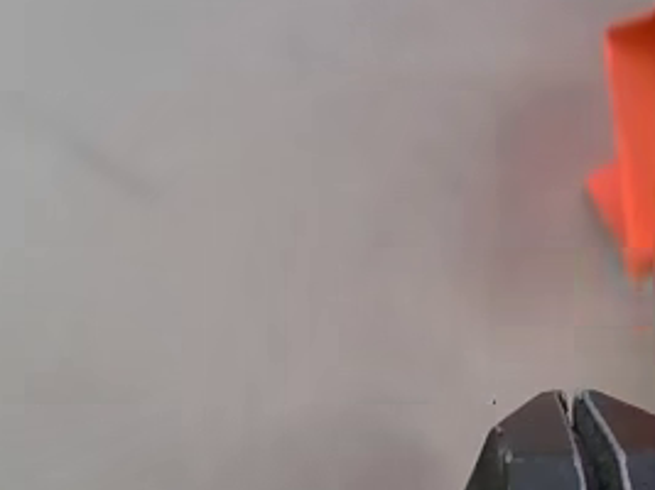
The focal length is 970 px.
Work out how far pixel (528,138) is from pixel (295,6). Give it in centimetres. Between pixel (528,138) and pixel (295,6), the distance is 4.8 centimetres.
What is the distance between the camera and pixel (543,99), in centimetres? Measured from the camera, pixel (543,99) is 17.5 centimetres away.
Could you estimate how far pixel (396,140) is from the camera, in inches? The distance between the lens and pixel (396,140) is 6.4 inches.
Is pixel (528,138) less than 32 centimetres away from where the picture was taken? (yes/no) Yes.
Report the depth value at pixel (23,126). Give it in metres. Seen from the camera, pixel (23,126) lies at a depth of 0.153 metres.
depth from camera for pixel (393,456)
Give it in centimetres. From the lens, pixel (393,456) is about 12.6 centimetres away.
